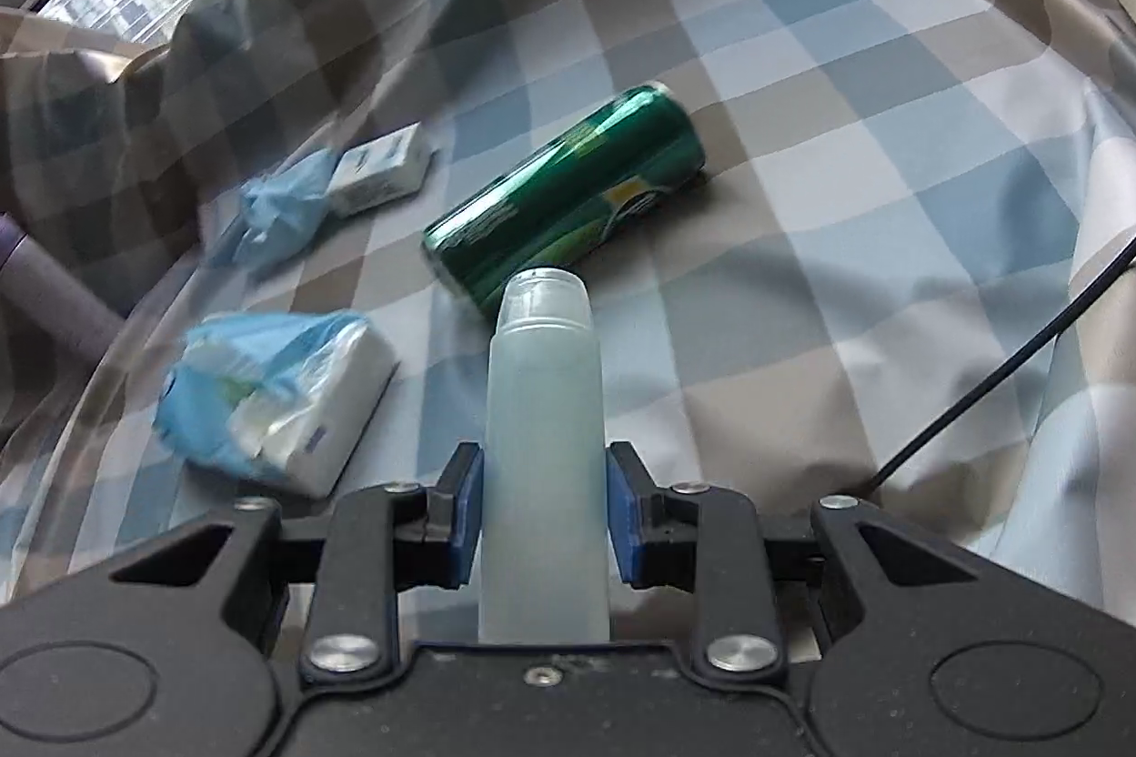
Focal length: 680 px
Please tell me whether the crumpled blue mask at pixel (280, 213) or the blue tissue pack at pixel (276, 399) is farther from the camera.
the crumpled blue mask
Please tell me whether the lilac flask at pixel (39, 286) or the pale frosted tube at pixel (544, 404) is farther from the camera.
the lilac flask
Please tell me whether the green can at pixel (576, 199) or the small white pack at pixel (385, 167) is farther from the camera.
the small white pack
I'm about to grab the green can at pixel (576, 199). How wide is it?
5.3 cm
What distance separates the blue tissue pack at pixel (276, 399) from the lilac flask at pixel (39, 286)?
43.3 cm
